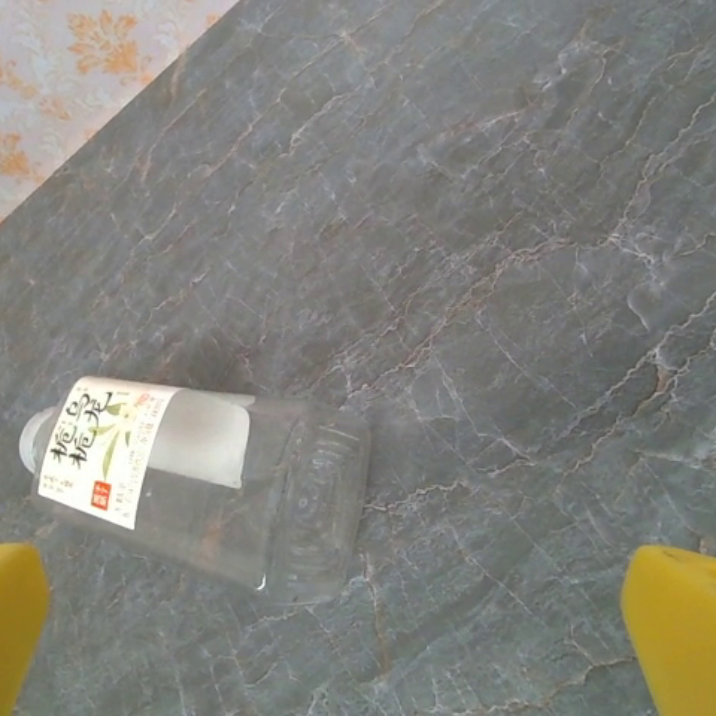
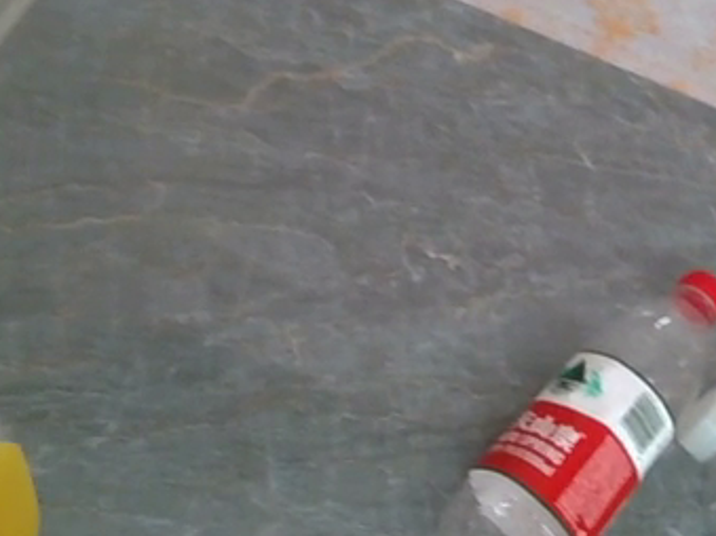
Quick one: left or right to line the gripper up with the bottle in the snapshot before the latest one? Left.
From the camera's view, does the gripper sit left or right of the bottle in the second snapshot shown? Left.
